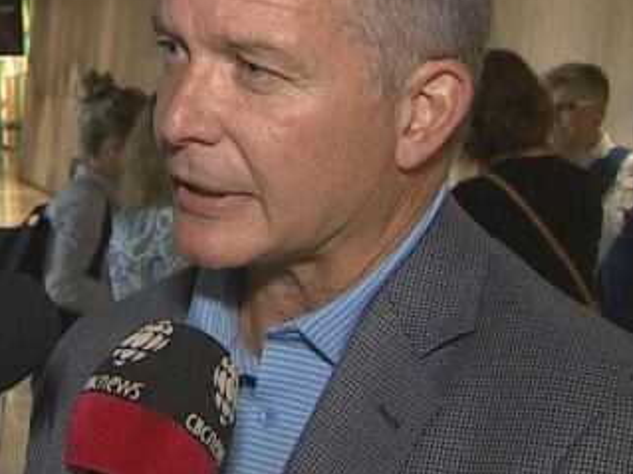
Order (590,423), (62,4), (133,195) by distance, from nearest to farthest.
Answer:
1. (590,423)
2. (133,195)
3. (62,4)

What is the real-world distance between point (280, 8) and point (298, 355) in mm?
348

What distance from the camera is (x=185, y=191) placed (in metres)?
1.39

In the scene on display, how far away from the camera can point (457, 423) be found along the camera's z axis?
1.26m

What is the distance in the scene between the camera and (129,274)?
4.78 m

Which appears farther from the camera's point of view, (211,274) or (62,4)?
(62,4)

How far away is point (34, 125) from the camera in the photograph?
22237 mm

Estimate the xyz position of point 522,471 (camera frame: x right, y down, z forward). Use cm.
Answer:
(16, 18, 119)

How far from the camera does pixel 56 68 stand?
2128 cm

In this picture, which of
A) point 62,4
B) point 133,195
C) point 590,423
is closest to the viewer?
point 590,423

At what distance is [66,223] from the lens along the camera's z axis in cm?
532

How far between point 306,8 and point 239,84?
92mm

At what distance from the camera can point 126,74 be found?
55.7 ft

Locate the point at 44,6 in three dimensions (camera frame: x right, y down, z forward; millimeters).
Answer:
(-4102, -3473, 22395)

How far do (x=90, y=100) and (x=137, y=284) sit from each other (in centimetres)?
113

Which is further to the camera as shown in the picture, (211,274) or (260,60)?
(211,274)

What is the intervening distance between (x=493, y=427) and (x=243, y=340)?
398mm

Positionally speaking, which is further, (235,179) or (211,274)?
(211,274)

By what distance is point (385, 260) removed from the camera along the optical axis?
1458 millimetres

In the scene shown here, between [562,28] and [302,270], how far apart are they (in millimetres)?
6246

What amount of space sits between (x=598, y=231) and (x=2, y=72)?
27.8 meters

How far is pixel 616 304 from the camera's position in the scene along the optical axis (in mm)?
4263

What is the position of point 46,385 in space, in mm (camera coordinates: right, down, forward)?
(-299, 165, 1656)
